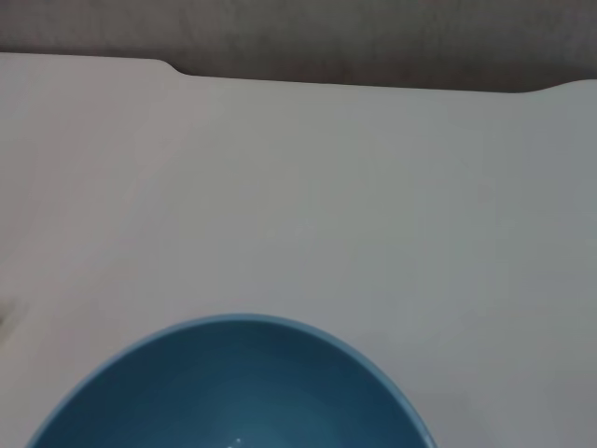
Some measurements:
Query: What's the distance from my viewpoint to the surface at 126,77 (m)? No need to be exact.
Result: Around 0.58 m.
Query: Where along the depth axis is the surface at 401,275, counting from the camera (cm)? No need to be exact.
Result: Around 34 cm.
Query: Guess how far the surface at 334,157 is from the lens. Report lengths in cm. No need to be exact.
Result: Around 43 cm.
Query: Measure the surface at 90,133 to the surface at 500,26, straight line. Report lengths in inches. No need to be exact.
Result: Around 14 in.
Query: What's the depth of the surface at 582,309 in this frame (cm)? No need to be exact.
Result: Around 30 cm.
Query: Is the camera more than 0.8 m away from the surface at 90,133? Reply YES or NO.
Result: NO.
